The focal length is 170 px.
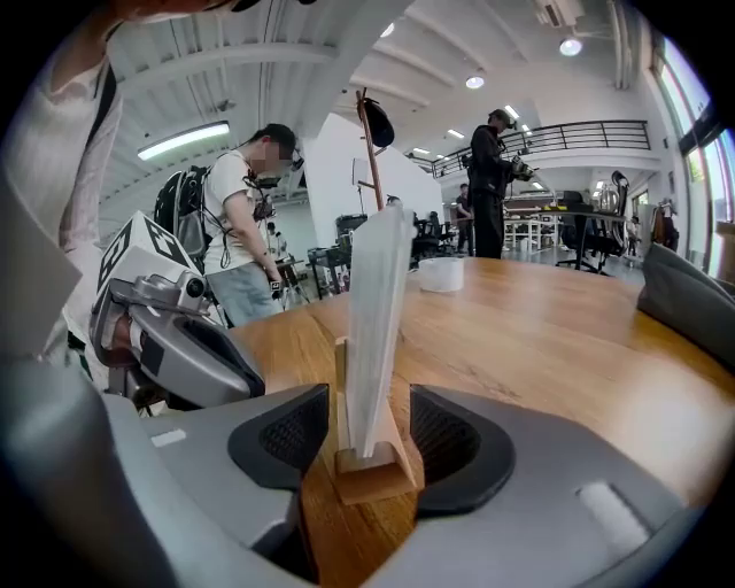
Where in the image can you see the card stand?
(374,482)

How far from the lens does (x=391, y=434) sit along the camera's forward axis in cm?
10.6

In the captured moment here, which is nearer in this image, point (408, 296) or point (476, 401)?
point (476, 401)

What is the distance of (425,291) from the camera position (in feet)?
1.280

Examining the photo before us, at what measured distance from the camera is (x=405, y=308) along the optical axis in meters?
0.319

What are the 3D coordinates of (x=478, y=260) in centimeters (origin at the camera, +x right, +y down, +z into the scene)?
(44.6, -15.0, 62.0)

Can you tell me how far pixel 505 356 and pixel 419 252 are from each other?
2525 mm

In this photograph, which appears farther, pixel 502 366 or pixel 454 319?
pixel 454 319

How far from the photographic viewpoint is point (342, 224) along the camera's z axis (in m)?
2.701

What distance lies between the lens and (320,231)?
274.7cm

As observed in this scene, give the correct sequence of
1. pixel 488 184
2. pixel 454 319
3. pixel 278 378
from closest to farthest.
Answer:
pixel 278 378 < pixel 454 319 < pixel 488 184

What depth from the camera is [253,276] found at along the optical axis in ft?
2.266

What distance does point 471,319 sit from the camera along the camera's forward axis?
0.240 meters

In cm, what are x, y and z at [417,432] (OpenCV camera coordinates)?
(3.2, 8.6, 9.2)

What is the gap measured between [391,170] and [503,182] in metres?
3.087

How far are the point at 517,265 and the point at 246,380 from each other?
71.3cm

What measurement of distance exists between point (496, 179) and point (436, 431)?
5.929ft

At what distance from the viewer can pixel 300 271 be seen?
395.5 cm
